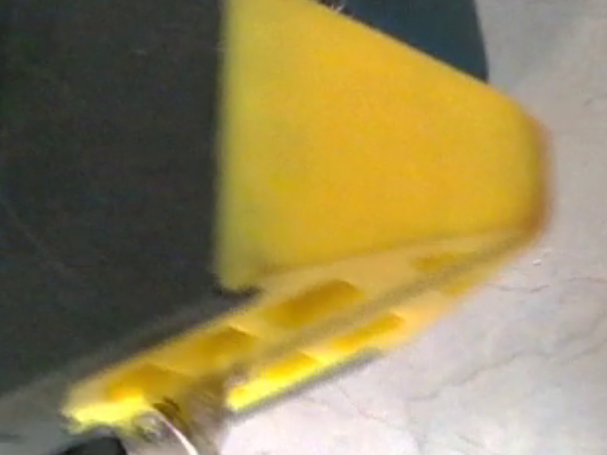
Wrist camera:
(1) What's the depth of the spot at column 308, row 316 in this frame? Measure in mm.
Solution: 90 millimeters
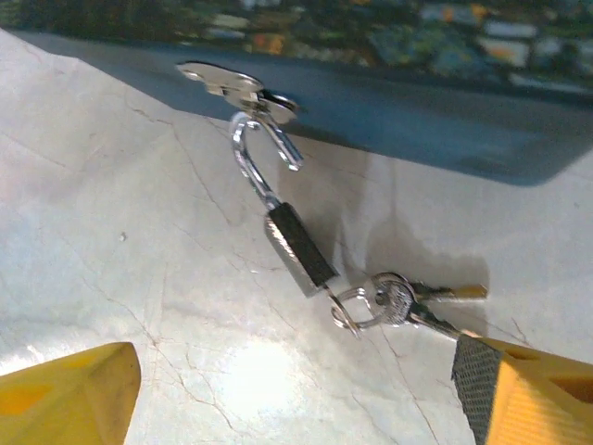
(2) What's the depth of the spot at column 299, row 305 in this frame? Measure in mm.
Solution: 142 millimeters
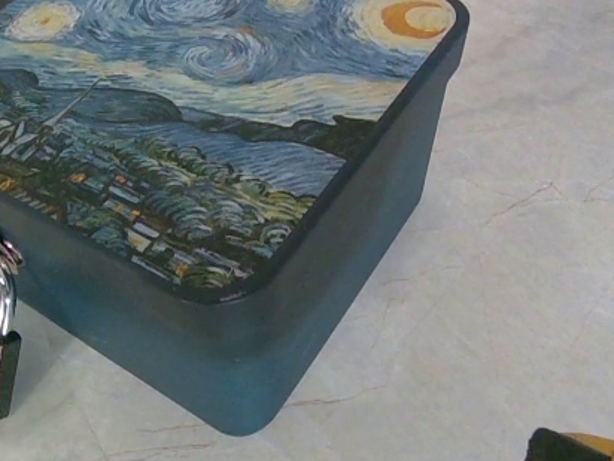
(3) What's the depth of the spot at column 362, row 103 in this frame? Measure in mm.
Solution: 154 millimeters
